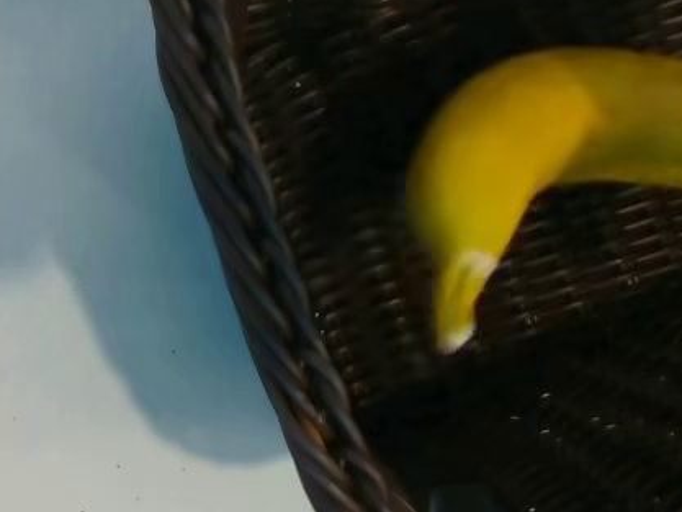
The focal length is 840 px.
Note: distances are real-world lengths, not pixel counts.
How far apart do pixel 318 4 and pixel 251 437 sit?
0.499 feet

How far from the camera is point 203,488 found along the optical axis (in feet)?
0.944

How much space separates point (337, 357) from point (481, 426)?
55 mm

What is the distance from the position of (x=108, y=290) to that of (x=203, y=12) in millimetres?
121

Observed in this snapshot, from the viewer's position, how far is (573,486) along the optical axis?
0.250 meters

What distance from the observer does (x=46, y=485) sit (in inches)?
10.65

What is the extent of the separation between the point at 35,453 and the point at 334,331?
0.347ft

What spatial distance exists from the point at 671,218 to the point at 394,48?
129 millimetres

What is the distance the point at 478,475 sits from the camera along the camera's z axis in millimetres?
265

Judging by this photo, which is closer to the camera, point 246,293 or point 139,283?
point 246,293

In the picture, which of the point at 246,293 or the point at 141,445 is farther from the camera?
the point at 141,445

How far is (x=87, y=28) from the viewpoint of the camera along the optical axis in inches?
11.56

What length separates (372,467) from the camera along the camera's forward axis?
0.205 meters

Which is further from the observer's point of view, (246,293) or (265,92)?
(265,92)

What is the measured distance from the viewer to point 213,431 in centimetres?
29.1

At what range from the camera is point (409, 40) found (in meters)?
0.311

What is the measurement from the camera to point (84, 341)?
28.0 centimetres

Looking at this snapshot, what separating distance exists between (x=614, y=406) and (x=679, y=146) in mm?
87

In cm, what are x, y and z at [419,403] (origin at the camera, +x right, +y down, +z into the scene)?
(2.8, 5.2, 30.0)

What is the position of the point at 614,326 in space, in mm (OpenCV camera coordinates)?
(103, 27, 326)

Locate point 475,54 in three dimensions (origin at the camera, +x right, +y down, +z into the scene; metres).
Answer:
(0.050, -0.075, 0.319)
